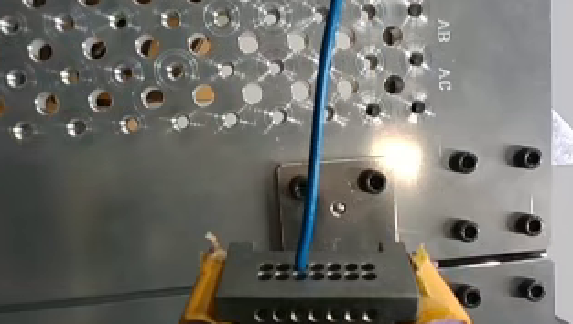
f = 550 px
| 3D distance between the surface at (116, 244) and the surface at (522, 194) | 18 centimeters. |
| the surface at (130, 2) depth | 22 centimeters. |
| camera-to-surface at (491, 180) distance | 24 centimeters. |
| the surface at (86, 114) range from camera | 22 centimeters. |
